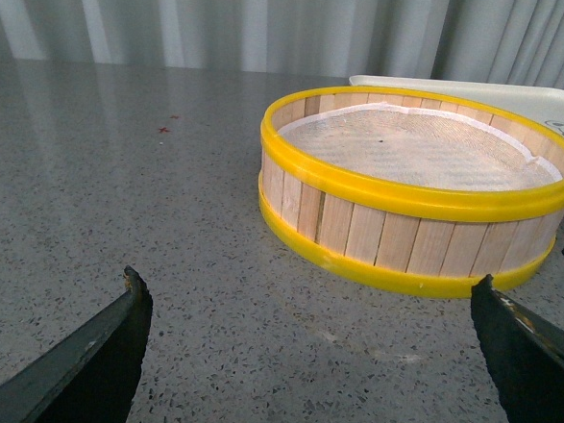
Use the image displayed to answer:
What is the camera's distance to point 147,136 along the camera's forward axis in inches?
15.93

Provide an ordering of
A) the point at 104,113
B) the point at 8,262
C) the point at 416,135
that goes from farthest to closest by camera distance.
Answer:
the point at 104,113 → the point at 416,135 → the point at 8,262

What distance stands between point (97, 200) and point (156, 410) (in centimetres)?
18.6

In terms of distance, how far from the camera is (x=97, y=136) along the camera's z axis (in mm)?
397

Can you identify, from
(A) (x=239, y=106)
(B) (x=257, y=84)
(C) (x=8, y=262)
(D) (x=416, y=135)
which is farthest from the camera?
(B) (x=257, y=84)

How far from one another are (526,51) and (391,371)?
728 mm

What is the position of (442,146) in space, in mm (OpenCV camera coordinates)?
(144, -58, 347)

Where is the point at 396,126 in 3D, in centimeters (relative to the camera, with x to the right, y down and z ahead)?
(11.1, -8.2, 37.4)

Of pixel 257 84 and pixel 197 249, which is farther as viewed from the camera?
pixel 257 84

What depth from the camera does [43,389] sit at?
0.062 meters

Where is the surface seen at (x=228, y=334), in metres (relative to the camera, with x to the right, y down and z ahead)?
(-0.026, 0.060, 0.186)

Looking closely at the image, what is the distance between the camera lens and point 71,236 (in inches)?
9.70

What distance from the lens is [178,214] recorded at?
277 mm

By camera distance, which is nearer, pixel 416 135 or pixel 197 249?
pixel 197 249

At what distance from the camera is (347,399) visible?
0.161 m

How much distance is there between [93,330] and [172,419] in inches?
3.68

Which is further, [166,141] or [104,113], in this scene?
[104,113]

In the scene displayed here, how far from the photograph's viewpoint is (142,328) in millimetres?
91

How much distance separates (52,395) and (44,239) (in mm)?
215

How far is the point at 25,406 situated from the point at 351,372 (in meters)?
0.141

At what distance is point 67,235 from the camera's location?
0.811ft

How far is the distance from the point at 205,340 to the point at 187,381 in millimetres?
22

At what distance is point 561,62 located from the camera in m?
0.696
